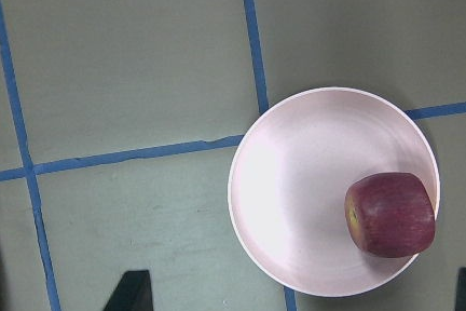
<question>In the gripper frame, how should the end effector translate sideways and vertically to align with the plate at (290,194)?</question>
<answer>Right 0.4 cm, down 6.4 cm</answer>
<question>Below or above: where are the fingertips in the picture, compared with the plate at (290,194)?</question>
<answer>Below</answer>
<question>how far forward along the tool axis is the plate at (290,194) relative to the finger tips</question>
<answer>Around 32.8 cm</answer>
